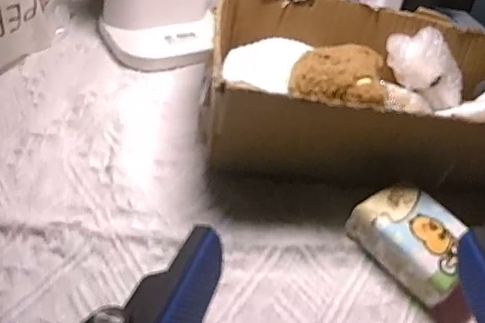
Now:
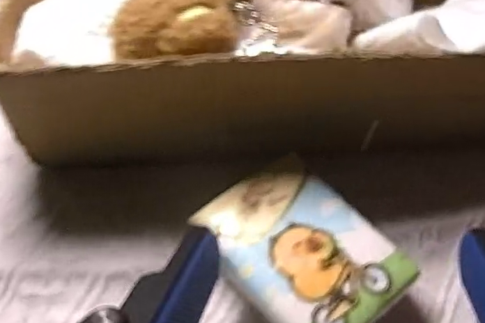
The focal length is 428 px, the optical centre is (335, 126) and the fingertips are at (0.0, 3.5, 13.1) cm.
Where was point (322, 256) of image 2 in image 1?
[438, 232]
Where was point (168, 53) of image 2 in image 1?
[352, 103]
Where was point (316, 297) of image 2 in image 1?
[439, 253]
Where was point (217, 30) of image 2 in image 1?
[381, 95]
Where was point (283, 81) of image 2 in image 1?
[409, 130]
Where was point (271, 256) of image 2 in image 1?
[411, 230]
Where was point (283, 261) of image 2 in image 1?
[418, 233]
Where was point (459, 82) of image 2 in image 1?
out of view
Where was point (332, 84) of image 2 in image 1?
[434, 135]
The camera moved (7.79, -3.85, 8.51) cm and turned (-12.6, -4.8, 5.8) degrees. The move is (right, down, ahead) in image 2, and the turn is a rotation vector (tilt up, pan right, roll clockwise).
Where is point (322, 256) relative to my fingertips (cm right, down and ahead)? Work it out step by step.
Match in image 1: (438, 232)
Lens distortion: small
With the camera's turn undone = (438, 232) rotated by (12.6, 4.8, -5.8) degrees = (479, 125)
Disparity in x = 479 - 322 = 157 px
Pixels from centre = 479 - 335 = 144 px
Depth = (focal length × move right - pixels from centre × move ahead) / disparity = (428 × 7.79 - 144 × 8.51) / 157 = (3334.12 - 1225.44) / 157 = 2108.68 / 157 = 13.4 cm
Right of the camera = (x - centre x) × depth / focal length = (322 - 335) × 13.4 / 428 = -0.4 cm
Down from the camera = (y - centre y) × depth / focal length = (256 - 126) × 13.4 / 428 = 4.1 cm
From the fingertips = (right, down, depth) - fingertips = (-0.4, 4.1, 13.4) - (0.0, 3.5, 13.1) = (-0.4, 0.6, 0.3) cm
Between the fingers? yes
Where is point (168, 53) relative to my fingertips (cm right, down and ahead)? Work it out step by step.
Match in image 1: (352, 103)
Lens distortion: noticeable, but triangulation still works here
With the camera's turn undone = (352, 103) rotated by (12.6, 4.8, -5.8) degrees = (382, 2)
Disparity in x = 382 - 168 = 214 px
Pixels from centre = 382 - 335 = 47 px
Depth = (focal length × move right - pixels from centre × move ahead) / disparity = (428 × 7.79 - 47 × 8.51) / 214 = (3334.12 - 399.97) / 214 = 2934.15 / 214 = 13.7 cm
Right of the camera ≈ -5.7 cm
Down from the camera ≈ -2.5 cm
From the fingertips = (right, down, depth) - fingertips = (-5.7, -2.5, 13.7) - (0.0, 3.5, 13.1) = (-5.7, -6.0, 0.6) cm
Between the fingers? no
